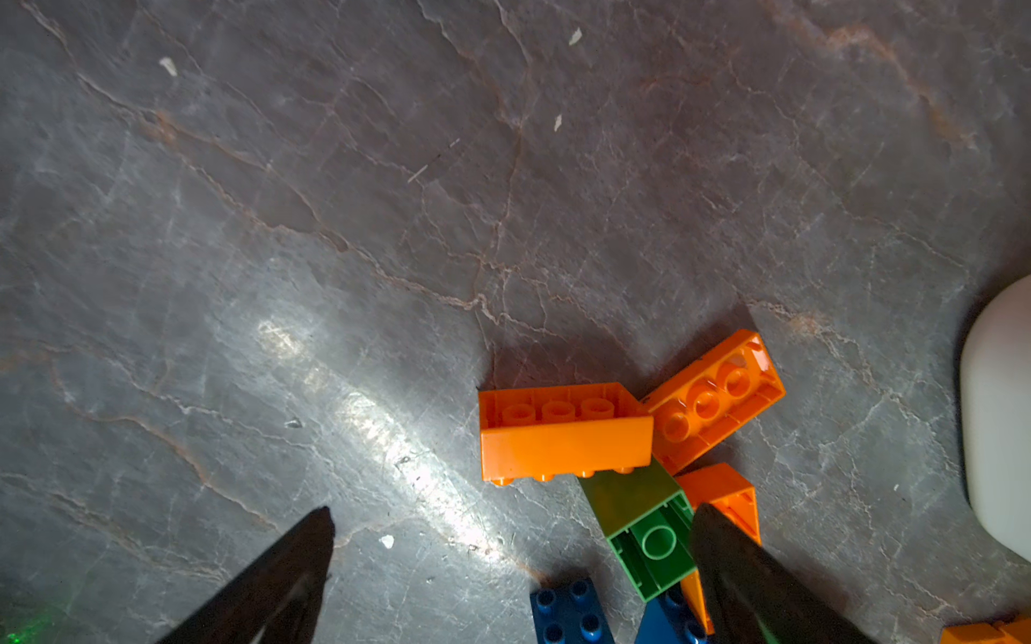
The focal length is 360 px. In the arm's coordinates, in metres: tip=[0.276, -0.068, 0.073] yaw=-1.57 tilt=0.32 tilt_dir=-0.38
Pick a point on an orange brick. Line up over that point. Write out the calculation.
Orange brick: at (562, 441)
Where the gripper would land: (495, 453)
Error right in the image ≈ 0.024 m
Error up in the image ≈ 0.003 m
Image right, in the arm's axes = (cos(yaw), sin(yaw)) = (cos(-1.57), sin(-1.57)) = (0.001, -1.000)
Image up, in the arm's axes = (-sin(yaw), cos(yaw)) = (1.000, 0.001)
Move = error right * image right + error up * image up = 0.024 * (0.001, -1.000) + 0.003 * (1.000, 0.001) = (0.003, -0.024) m
Target = tip + move = (0.276, -0.068) + (0.003, -0.024) = (0.279, -0.092) m
Length of the move = sqrt(0.003^2 + (-0.024)^2) = 0.024 m
Lined up before moving (within 0.02 m)? 0.024 >= 0.02, so no
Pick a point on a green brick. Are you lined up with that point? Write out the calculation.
Green brick: at (651, 546)
Where the gripper would land: (495, 453)
Error right in the image ≈ 0.058 m
Error up in the image ≈ -0.036 m
Image right, in the arm's axes = (cos(yaw), sin(yaw)) = (cos(-1.57), sin(-1.57)) = (0.001, -1.000)
Image up, in the arm's axes = (-sin(yaw), cos(yaw)) = (1.000, 0.001)
Move = error right * image right + error up * image up = 0.058 * (0.001, -1.000) + (-0.036) * (1.000, 0.001) = (-0.036, -0.058) m
Target = tip + move = (0.276, -0.068) + (-0.036, -0.058) = (0.240, -0.126) m
Length of the move = sqrt((-0.036)^2 + (-0.058)^2) = 0.068 m
Lined up (within 0.02 m)? 0.068 >= 0.02, so no
